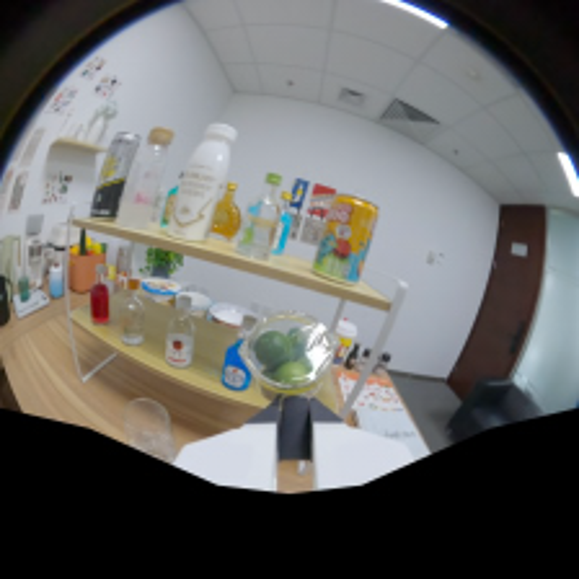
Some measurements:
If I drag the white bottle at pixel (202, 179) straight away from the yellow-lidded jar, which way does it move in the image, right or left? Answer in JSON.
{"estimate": "left"}
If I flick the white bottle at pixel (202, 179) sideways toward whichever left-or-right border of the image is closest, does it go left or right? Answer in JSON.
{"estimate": "left"}
